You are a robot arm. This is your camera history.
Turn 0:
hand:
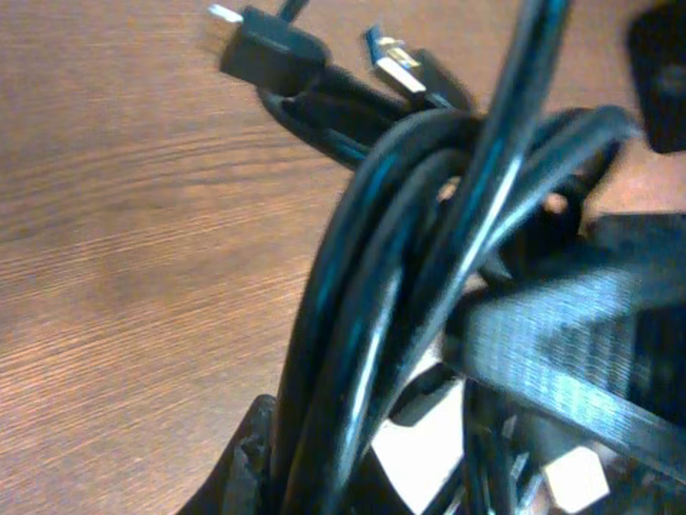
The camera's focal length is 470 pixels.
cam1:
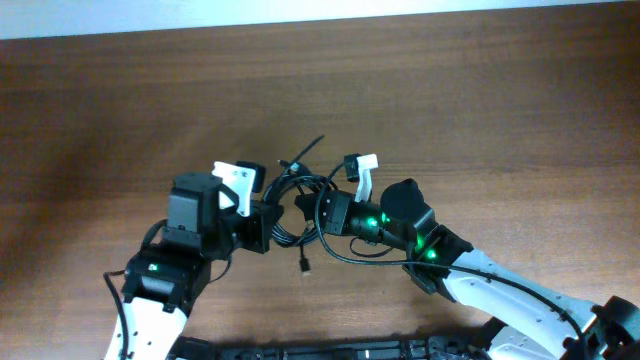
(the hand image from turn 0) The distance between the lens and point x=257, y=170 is 0.31 m.
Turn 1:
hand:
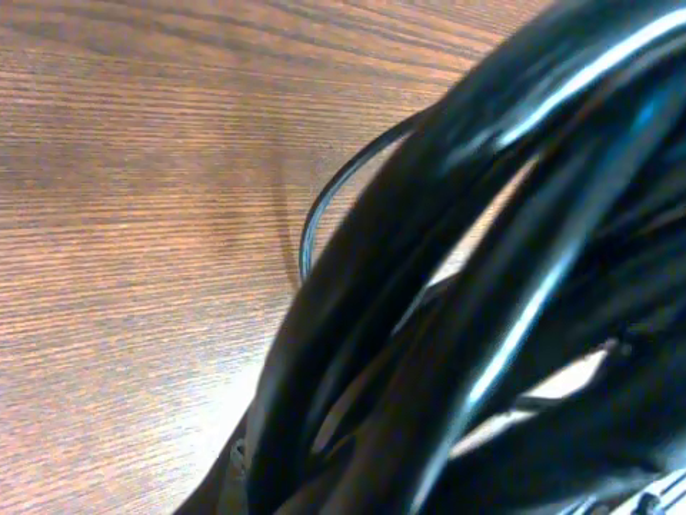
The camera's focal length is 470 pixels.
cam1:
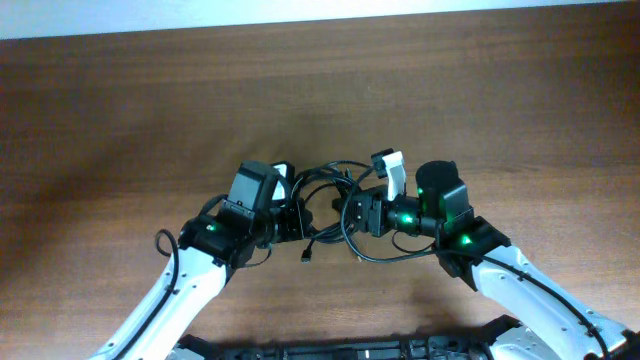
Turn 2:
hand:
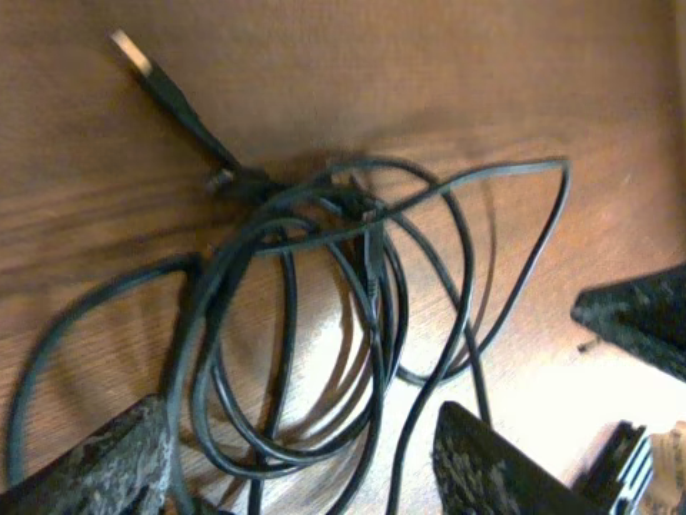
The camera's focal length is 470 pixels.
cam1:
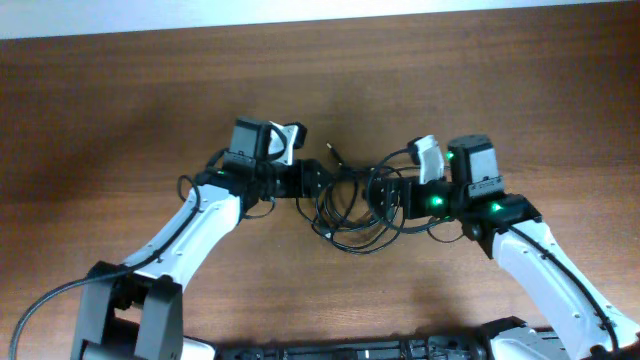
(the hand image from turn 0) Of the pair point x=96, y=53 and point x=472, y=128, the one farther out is point x=96, y=53.
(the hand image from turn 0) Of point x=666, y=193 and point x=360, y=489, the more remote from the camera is point x=666, y=193.
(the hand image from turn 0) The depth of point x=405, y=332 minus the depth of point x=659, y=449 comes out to -0.02 m.
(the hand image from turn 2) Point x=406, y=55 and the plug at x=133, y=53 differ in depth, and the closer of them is the plug at x=133, y=53.
